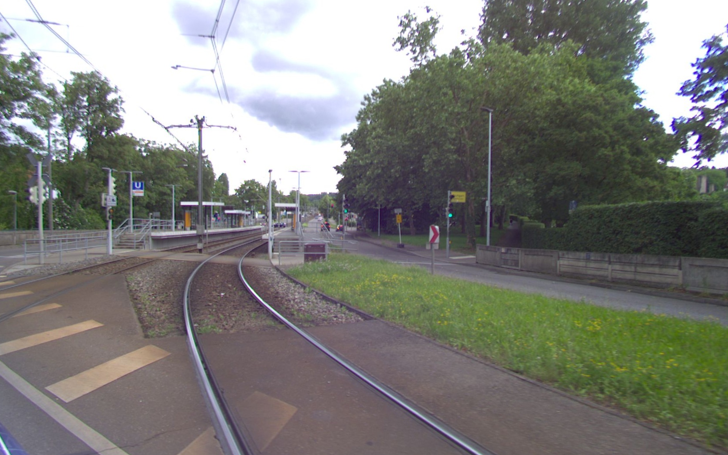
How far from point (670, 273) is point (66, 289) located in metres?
15.1

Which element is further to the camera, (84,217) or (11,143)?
(84,217)

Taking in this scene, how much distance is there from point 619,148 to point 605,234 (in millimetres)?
6497

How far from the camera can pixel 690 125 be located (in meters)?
14.8

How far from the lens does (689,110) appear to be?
15577 mm

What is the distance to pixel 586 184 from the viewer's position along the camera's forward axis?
85.8 feet

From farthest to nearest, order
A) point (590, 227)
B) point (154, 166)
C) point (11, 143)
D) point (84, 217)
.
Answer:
point (154, 166) > point (84, 217) > point (11, 143) > point (590, 227)

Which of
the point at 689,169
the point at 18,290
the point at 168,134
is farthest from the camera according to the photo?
the point at 168,134

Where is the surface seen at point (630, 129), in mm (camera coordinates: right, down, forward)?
(13625, -4889, 22928)

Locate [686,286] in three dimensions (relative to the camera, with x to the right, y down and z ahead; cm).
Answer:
(837, 148, 1185)

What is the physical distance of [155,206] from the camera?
6383 cm

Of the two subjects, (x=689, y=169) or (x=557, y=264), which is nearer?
(x=557, y=264)

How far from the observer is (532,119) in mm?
24908

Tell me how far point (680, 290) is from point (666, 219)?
5994 mm

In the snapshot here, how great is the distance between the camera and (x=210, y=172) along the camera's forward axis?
7285 cm

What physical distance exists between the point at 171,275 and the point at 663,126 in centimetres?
1819

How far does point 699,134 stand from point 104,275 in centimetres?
1977

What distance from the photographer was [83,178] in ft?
130

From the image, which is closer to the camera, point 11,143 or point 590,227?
point 590,227

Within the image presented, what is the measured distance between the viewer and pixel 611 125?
23.4 metres

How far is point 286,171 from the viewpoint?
2739 cm

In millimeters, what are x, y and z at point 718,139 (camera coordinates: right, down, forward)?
(12574, -3047, 16133)

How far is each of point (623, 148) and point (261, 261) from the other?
19.3m
